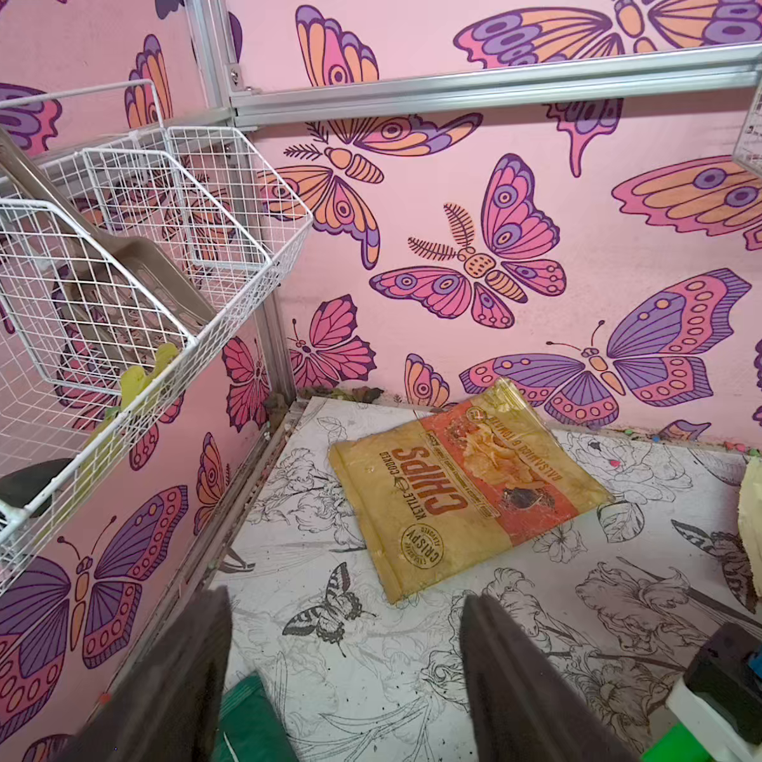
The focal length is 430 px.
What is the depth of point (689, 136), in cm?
41.5
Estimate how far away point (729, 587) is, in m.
0.414
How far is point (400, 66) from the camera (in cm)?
44.4
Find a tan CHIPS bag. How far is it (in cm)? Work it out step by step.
Position in the image: (462, 482)
Endpoints: (360, 525), (551, 435)
Span in pixels = sqrt((551 - 360)^2 + (525 - 435)^2) = 211 px
Physical span: about 27.7 cm
Distance from the camera = focal length * physical span / span in pixels = 430 * 27.7 / 211 = 56.5 cm
